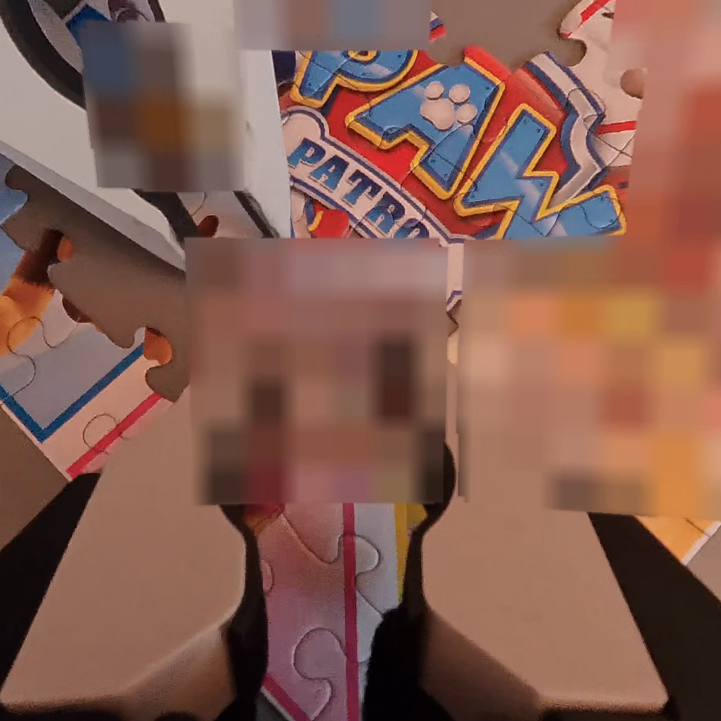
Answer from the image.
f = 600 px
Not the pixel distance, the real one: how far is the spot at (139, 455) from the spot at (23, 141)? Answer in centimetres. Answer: 7.7 cm
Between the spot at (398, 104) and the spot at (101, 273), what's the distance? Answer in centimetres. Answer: 9.6 cm
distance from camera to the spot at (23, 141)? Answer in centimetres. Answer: 12.6 cm
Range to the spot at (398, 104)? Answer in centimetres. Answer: 17.6 cm
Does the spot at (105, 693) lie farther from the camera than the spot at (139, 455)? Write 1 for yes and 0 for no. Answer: 0
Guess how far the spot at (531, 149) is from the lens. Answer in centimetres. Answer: 17.1 cm
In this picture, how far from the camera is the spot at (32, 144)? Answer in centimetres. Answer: 12.6 cm
